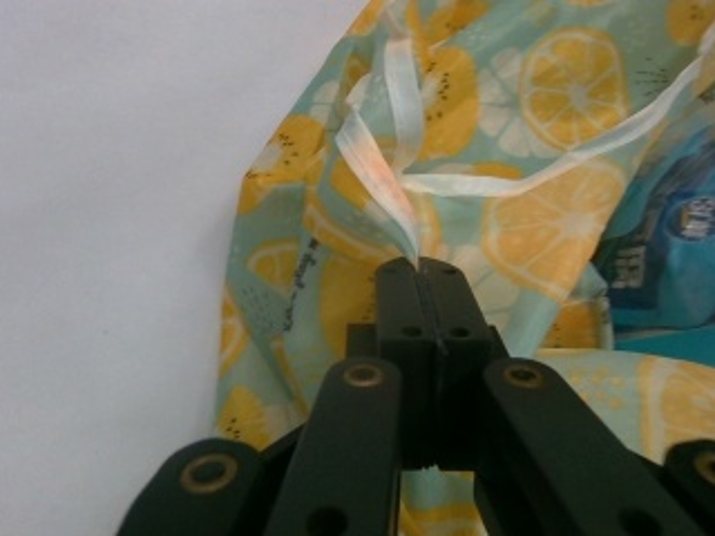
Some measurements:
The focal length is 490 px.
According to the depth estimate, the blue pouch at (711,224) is 12.9 cm from the camera.
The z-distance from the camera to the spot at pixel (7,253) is 15.3 cm.
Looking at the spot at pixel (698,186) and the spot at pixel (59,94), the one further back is the spot at pixel (59,94).
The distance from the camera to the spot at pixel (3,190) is 15.7 cm.
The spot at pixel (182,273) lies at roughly 17.5 cm from the camera.
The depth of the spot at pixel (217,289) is 17.9 cm.
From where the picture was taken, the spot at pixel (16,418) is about 14.3 cm away.
